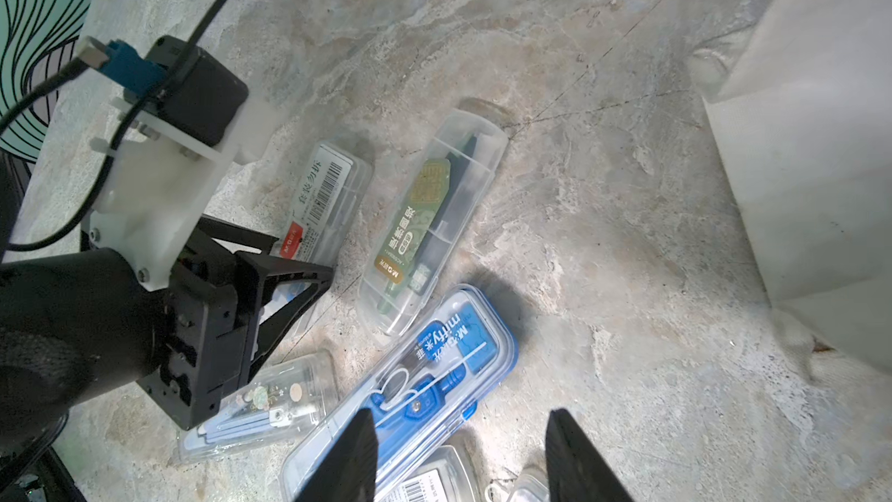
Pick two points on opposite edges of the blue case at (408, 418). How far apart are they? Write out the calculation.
Real size ≈ 5.3 cm
Edges: (365, 378), (438, 446)
Size in the image = √((438 − 365)² + (446 − 378)²) = 100 px
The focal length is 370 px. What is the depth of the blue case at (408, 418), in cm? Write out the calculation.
Depth = focal length × real size / size in the image = 370 × 5.3 / 100 = 19.6 cm
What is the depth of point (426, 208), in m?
0.221
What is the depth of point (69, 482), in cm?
35.0
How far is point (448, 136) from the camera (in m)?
0.221
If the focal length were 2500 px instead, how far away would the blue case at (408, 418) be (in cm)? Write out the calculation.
Depth = focal length × real size / size in the image = 2500 × 5.3 / 100 = 132.5 cm
